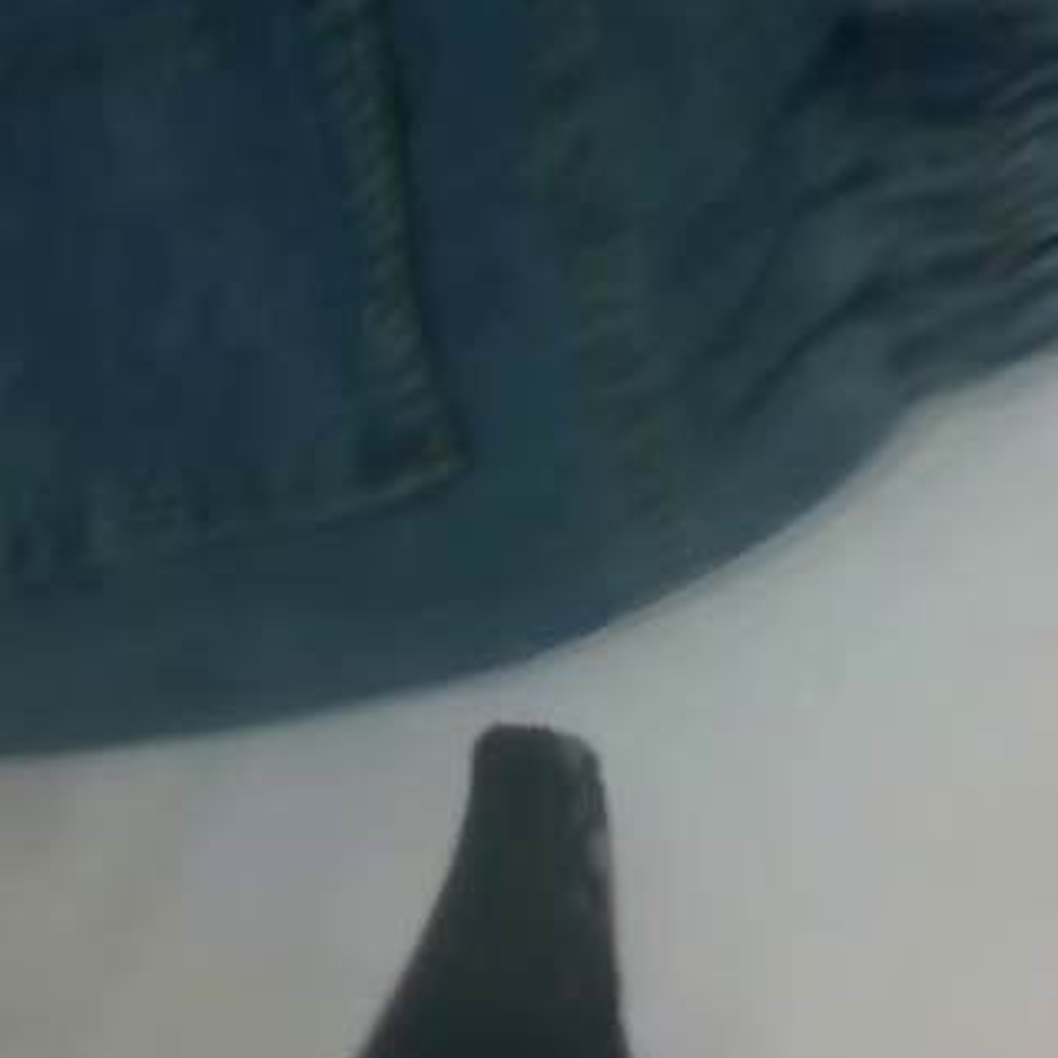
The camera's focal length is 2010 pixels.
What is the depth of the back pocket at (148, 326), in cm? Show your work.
Actual size ~ 11.7 cm
Endpoints: (98, 34), (186, 544)
Apparent size = sqrt((186 - 98)**2 + (544 - 34)**2) = 518 px
Distance = focal length * actual size / apparent size = 2010 * 11.7 / 518 = 45.4 cm
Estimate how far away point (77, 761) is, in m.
0.436
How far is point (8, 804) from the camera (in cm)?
44.2
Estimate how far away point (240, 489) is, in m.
0.418
